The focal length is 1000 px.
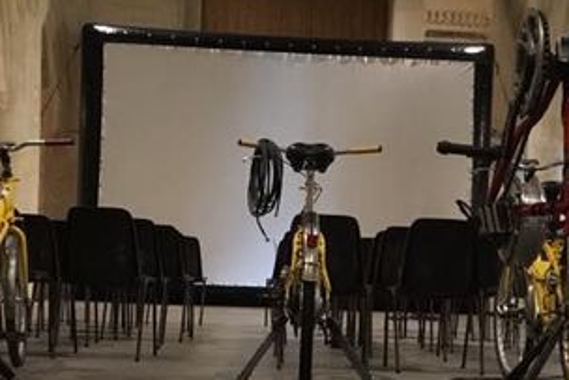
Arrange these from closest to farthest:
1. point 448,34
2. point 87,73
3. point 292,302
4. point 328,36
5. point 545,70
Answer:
point 545,70 → point 292,302 → point 87,73 → point 448,34 → point 328,36

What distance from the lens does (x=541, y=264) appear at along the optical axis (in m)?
5.08

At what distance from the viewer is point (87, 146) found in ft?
32.4

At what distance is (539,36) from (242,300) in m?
7.93

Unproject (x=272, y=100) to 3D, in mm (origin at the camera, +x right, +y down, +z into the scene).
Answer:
(-117, -892, 9981)

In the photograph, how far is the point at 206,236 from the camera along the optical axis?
9.98 metres

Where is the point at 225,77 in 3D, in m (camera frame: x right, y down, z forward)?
(-0.58, -1.11, 10.00)

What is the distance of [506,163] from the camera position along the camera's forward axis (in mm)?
2274

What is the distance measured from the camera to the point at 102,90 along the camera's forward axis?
985 centimetres

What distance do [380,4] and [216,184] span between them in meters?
9.00

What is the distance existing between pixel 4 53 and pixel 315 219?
1036 cm

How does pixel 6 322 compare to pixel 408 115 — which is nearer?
pixel 6 322

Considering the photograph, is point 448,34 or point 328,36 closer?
point 448,34

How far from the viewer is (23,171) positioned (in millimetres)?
13103

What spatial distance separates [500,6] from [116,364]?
12.0 m

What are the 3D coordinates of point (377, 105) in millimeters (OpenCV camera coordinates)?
(925, -840, 9955)

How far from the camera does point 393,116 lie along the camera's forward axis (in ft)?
32.6

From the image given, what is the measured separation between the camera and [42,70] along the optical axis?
15.3 metres

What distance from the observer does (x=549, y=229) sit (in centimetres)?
244

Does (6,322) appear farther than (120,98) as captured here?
No

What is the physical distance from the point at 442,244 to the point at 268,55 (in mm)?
5114

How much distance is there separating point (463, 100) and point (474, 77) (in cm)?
25

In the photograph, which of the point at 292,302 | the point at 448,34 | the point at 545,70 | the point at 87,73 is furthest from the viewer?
the point at 448,34
